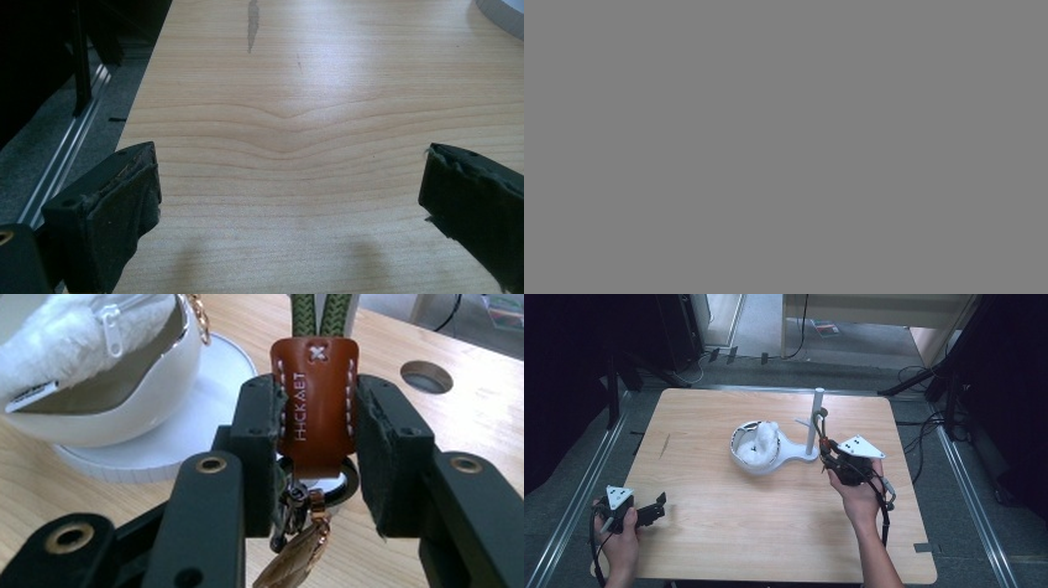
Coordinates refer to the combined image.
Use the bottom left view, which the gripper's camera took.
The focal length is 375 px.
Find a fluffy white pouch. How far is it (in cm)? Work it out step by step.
Position in the image: (69, 327)
Endpoints: (47, 297), (98, 372)
Span in pixels = sqrt((98 - 47)^2 + (372 - 297)^2) = 91 px
Physical span ≈ 4.0 cm
Distance from the camera = focal length * physical span / span in pixels = 375 * 4.0 / 91 = 16.5 cm
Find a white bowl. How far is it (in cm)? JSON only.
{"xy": [86, 413], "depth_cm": 20.2}
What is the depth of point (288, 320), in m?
0.415
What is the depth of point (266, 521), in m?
0.078
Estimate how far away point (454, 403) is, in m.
0.334
